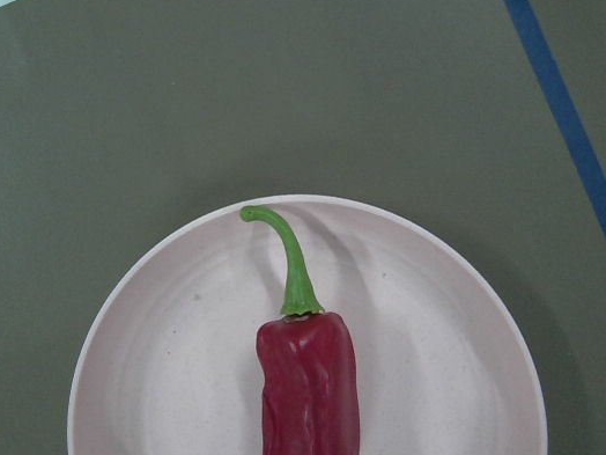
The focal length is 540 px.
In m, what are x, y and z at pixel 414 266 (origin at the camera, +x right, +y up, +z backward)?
(0.049, -0.017, -0.237)

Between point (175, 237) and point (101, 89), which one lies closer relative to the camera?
point (175, 237)

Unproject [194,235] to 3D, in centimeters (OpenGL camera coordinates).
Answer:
(-4.7, -0.4, -23.2)

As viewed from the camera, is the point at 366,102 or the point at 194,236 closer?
the point at 194,236

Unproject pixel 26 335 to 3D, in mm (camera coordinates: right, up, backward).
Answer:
(-136, -53, -260)

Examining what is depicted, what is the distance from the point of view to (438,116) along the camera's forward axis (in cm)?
25.2

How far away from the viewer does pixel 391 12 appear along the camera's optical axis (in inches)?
10.03

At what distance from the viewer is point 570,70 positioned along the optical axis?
0.819 ft

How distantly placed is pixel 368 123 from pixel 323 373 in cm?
11.7

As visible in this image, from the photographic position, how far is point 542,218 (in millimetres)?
248

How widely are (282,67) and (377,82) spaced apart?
0.05m

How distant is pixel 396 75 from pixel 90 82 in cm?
14.9

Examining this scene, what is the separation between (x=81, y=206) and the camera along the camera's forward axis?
10.25 inches

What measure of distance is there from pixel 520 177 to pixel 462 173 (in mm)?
27

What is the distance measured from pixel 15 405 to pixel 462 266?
0.22 m

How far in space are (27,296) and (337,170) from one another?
0.536ft

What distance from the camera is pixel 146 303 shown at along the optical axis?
0.24 metres

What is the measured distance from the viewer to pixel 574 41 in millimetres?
250

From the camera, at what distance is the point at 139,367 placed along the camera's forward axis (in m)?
0.25

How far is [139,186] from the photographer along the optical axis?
25.9cm

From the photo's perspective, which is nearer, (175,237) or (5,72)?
(175,237)
